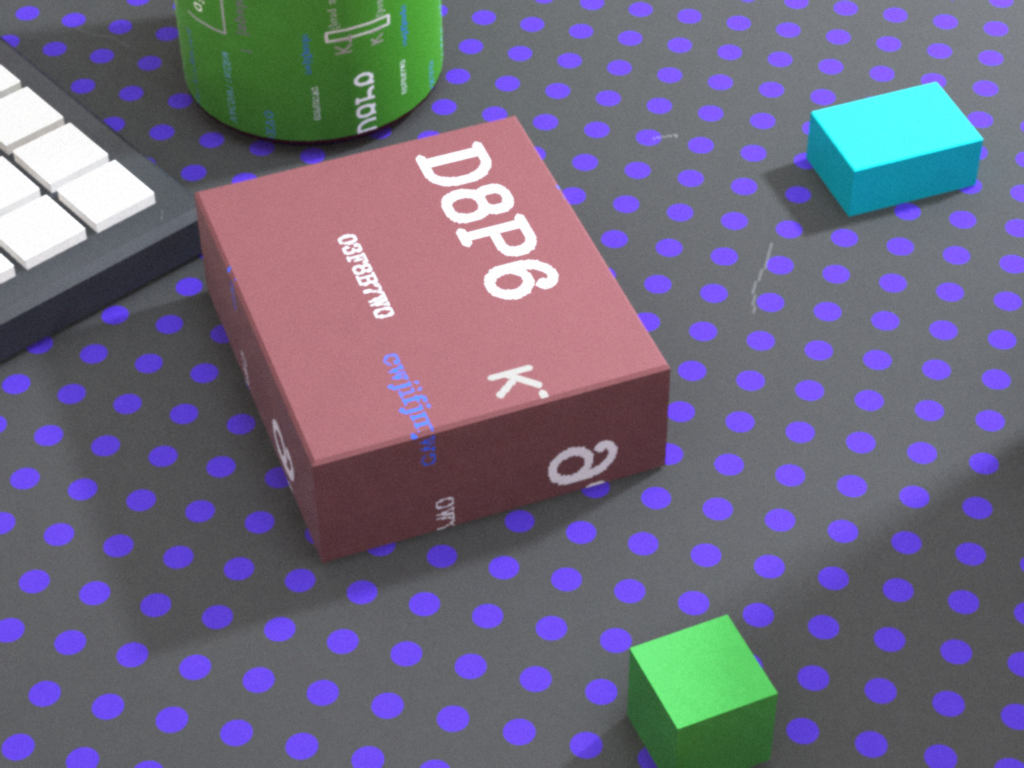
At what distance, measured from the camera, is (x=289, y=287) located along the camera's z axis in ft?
1.596

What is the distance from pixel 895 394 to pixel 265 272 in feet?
0.460

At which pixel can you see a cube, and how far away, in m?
[701,699], 0.420 m

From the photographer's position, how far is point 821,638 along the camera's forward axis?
0.456 metres

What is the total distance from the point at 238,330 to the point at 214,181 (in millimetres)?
72

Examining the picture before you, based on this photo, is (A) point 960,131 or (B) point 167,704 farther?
(A) point 960,131

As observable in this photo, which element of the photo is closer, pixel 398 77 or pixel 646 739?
pixel 646 739

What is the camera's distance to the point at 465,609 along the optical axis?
1.516 ft

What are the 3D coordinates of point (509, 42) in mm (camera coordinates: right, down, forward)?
(-1, -89, 599)

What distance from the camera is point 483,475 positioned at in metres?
0.470

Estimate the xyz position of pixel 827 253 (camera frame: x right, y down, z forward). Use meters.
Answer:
(0.074, -0.031, 0.538)

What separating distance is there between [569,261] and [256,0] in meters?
0.105

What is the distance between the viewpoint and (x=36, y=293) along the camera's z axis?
51.1 cm

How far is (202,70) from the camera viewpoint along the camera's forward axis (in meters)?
0.561

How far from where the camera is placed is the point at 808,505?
481 mm

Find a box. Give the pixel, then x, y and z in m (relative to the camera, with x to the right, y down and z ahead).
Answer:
(430,335), at (-0.017, -0.010, 0.475)

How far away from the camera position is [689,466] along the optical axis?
490mm

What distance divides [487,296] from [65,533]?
3.98 inches
